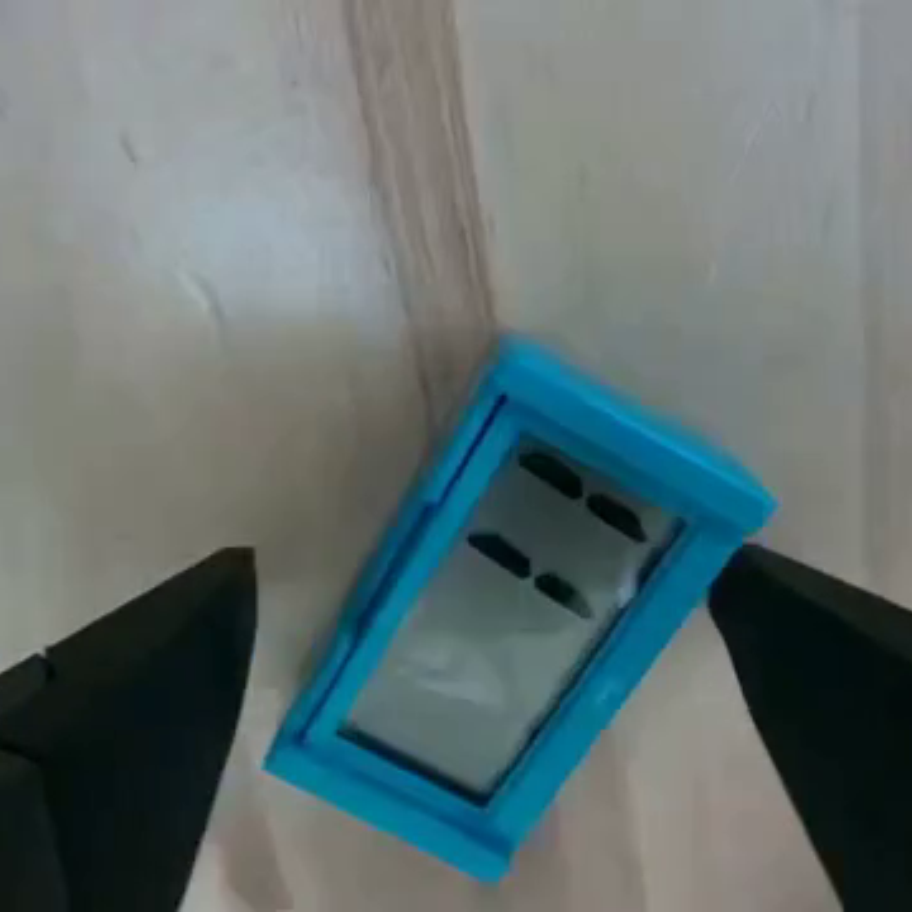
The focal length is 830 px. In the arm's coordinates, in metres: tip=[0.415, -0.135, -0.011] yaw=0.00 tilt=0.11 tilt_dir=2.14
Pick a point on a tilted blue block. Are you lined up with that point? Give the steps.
Tilted blue block: pixel (510, 611)
Going straight down, the gripper lands at: (518, 594)
Error right in the image ≈ -0.002 m
Error up in the image ≈ 0.003 m
Image right, in the arm's axes = (cos(yaw), sin(yaw)) = (cos(0.00), sin(0.00)) = (1.000, 0.000)
Image up, in the arm's axes = (-sin(yaw), cos(yaw)) = (0.000, 1.000)
Move = error right × image right + error up × image up = -0.002 × (1.000, 0.000) + 0.003 × (0.000, 1.000) = (-0.002, 0.003) m
Target = tip + move = (0.415, -0.135) + (-0.002, 0.003) = (0.413, -0.132) m
Distance to move = √((-0.002)² + 0.003²) = 0.004 m
Lined up (within 0.02 m)? 0.004 < 0.02, so yes
